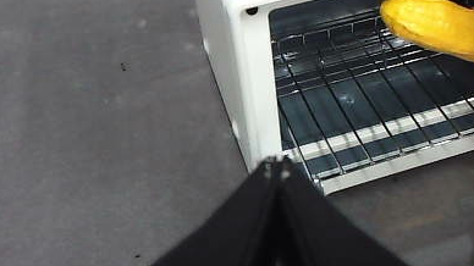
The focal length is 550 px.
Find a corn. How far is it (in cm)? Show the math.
Location: (442, 26)
Endpoints: (457, 56), (468, 9)
Apparent size = sqrt((468 - 457)^2 + (56 - 9)^2) = 48 px
True size: about 3.1 cm
Distance from the camera = focal length * true size / apparent size = 550 * 3.1 / 48 = 35.5 cm
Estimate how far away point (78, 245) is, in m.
0.44
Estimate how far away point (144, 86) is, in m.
0.58
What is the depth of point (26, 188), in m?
0.49
